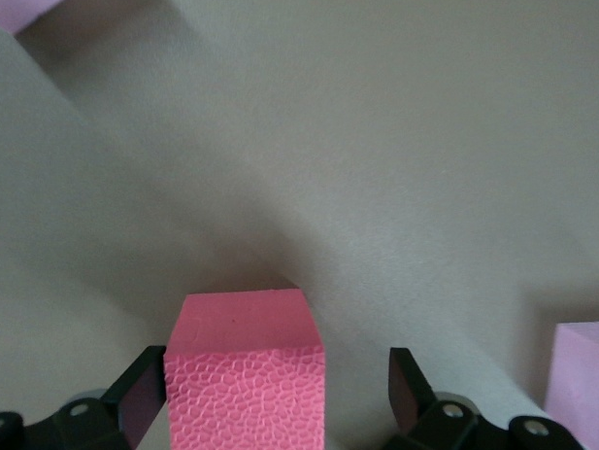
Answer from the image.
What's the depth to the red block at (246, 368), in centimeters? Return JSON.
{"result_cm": 14}
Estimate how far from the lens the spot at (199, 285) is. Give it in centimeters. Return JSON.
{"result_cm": 19}
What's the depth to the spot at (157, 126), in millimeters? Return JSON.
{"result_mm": 177}
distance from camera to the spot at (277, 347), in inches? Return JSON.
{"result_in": 5}
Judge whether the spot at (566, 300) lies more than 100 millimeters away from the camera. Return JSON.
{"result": true}
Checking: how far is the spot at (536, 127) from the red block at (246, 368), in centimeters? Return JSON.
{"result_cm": 19}
